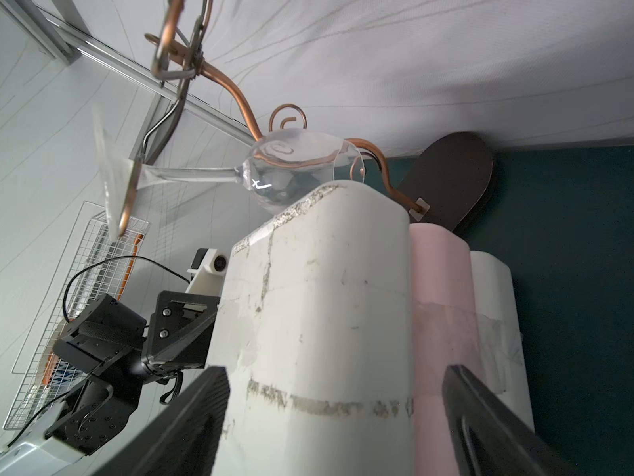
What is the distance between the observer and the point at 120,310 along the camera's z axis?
0.31m

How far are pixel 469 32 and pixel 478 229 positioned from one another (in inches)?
7.49

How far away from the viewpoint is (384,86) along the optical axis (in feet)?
1.10

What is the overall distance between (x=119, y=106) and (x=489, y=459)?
77.7 cm

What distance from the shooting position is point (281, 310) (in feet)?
0.46

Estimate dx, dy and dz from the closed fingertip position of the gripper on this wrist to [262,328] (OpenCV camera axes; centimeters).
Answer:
(-3.7, -0.3, 5.8)

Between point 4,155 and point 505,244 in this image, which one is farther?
point 4,155

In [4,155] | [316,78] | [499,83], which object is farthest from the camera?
[4,155]

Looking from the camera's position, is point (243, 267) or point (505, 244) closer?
point (243, 267)

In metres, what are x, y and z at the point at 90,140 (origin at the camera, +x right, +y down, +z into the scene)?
(-0.480, -0.194, 0.573)

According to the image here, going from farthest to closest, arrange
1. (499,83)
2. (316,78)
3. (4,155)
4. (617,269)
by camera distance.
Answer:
1. (4,155)
2. (316,78)
3. (499,83)
4. (617,269)

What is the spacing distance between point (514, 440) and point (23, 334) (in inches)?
31.53

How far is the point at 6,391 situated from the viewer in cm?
52.9

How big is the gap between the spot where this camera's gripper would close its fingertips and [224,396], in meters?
0.04

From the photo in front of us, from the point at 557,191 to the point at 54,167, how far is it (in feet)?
2.73

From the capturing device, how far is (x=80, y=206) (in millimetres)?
570

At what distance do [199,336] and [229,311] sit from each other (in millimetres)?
73

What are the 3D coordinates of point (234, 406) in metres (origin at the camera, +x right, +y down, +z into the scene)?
(-0.045, 0.087, 0.149)

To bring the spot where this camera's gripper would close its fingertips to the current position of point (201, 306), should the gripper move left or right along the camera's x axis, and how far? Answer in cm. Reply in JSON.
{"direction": "left", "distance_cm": 12.2}

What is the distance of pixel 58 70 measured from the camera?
545mm

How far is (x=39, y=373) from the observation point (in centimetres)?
50.7

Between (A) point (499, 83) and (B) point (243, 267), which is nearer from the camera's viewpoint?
(B) point (243, 267)

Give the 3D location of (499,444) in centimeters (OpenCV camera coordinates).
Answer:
(4.5, 4.8, 6.5)

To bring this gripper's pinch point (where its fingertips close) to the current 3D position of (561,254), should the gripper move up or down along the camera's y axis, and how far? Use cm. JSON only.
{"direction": "up", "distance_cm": 3.6}

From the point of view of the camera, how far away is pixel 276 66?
407mm

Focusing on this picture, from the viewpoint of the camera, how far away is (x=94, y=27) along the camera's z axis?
517mm

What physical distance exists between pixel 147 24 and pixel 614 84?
0.62m
